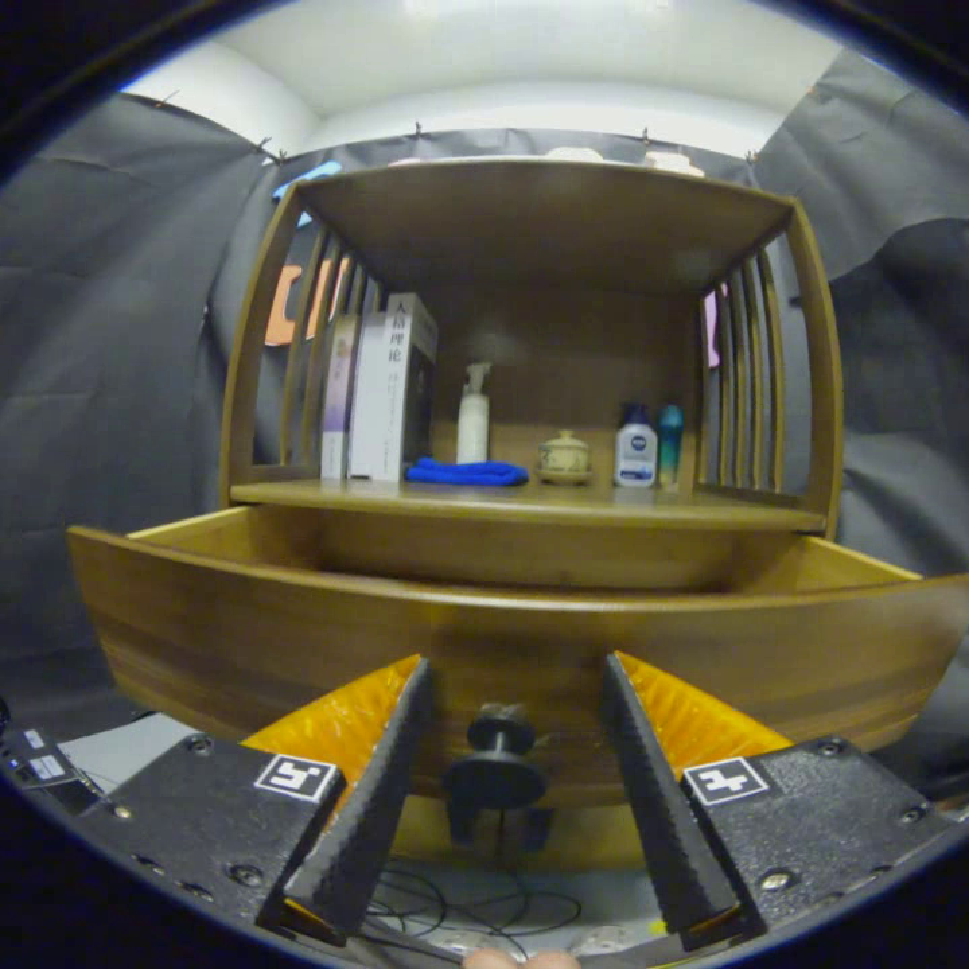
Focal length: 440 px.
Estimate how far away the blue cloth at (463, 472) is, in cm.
54.1
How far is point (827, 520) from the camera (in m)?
0.31
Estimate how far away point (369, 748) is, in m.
0.09
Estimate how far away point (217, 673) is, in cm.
15.1
